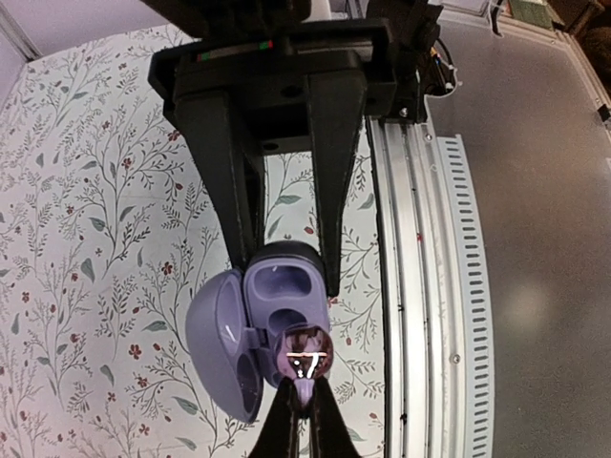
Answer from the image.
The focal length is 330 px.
metal rail in view: Y
